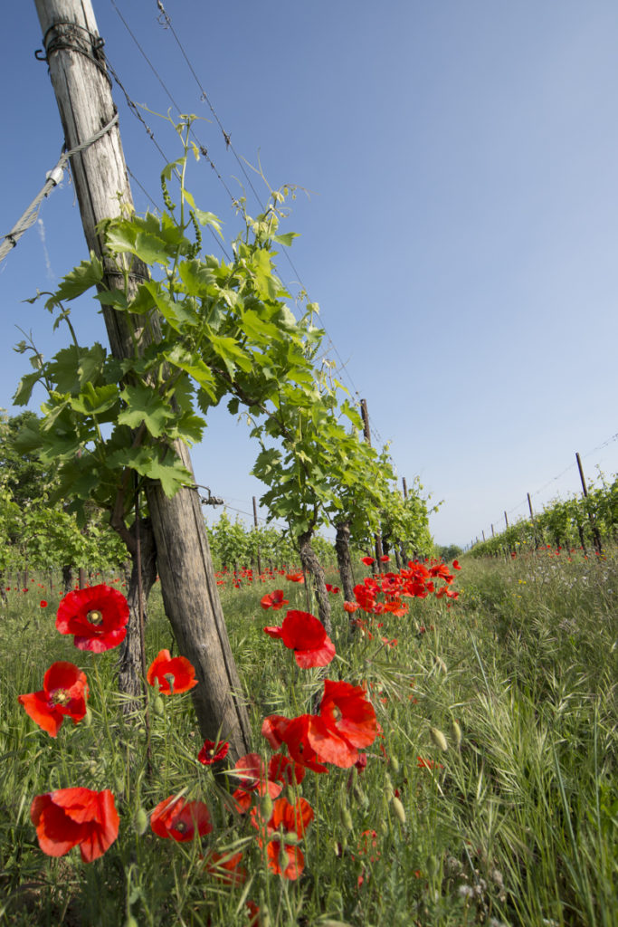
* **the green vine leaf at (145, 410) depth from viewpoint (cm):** 76.0
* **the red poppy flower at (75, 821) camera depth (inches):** 18.7
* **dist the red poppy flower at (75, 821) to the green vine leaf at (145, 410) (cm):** 48.4
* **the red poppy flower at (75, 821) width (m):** 0.076
